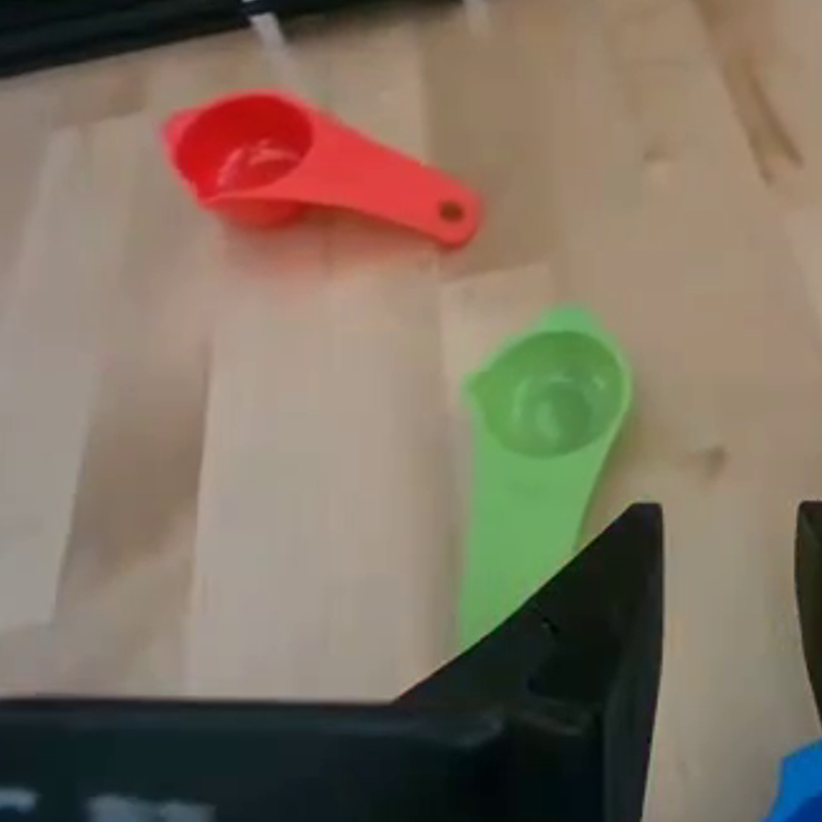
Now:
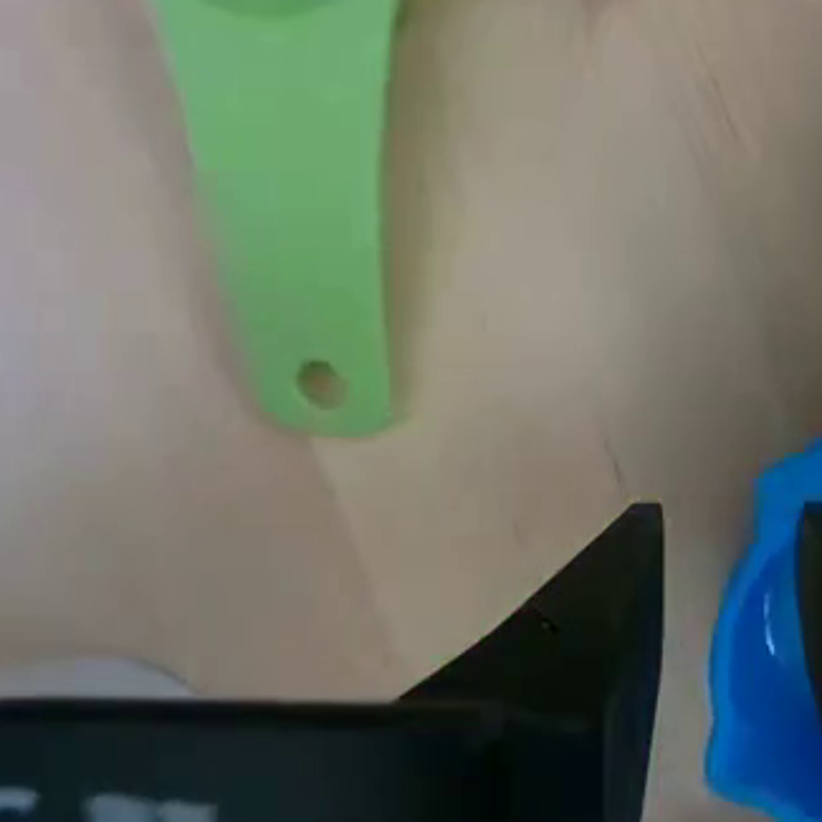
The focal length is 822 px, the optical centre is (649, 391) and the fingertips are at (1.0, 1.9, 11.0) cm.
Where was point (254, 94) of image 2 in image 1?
[516, 499]
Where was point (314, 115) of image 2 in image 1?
[546, 514]
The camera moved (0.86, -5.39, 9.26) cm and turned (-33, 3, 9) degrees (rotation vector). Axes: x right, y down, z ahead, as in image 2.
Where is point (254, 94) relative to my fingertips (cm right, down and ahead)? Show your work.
Same point in image 1: (516, 499)
Lens distortion: small
Without the rotation = (516, 499) rotated by (33, -3, -9) degrees = (436, 26)
Shift in x = 436 - 254 = 182 px
Pixels from centre = 436 - 649 = -213 px
Depth = (focal length * move right - pixels from centre * move ahead) / shift = (822 * 0.86 - (-213) * 9.26) / 182 = (706.92 - (-1972.38)) / 182 = 2679.3 / 182 = 14.7 cm
Right of the camera ~ -7.2 cm
Down from the camera ~ -5.4 cm
From the fingertips = (right, down, depth) - fingertips = (-7.2, -5.4, 14.7) - (1.0, 1.9, 11.0) = (-8.2, -7.3, 3.7) cm
Between the fingers? no
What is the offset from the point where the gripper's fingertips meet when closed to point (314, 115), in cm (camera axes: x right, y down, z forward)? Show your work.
Same point in image 1: (546, 514)
Lens distortion: small
Without the rotation = (546, 514) rotated by (33, -3, -9) degrees = (473, 39)
Shift in x = 473 - 314 = 159 px
Pixels from centre = 473 - 649 = -176 px
Depth = (focal length * move right - pixels from centre * move ahead) / shift = (822 * 0.86 - (-176) * 9.26) / 159 = (706.92 - (-1629.76)) / 159 = 2336.68 / 159 = 14.7 cm
Right of the camera = (x - centre x) * depth / focal length = (314 - 649) * 14.7 / 822 = -6.0 cm
Down from the camera = (y - centre y) * depth / focal length = (115 - 391) * 14.7 / 822 = -4.9 cm
From the fingertips = (right, down, depth) - fingertips = (-6.0, -4.9, 14.7) - (1.0, 1.9, 11.0) = (-7.0, -6.8, 3.7) cm
Between the fingers? no
